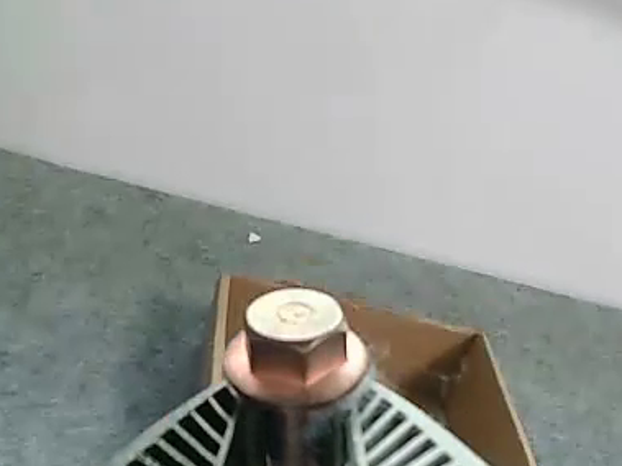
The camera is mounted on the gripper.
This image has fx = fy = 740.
Question: Does point (86,178) or the bolt at (296,363) sit farther from the camera?
Answer: Point (86,178)

Question: Does point (71,194) or point (471,445) sit farther from the camera?
Answer: Point (71,194)

Question: Does point (225,127) or point (432,350) sit farther from the camera?
Answer: Point (225,127)

Question: What's the z-distance of point (391,158) from the camera?
Answer: 0.522 m

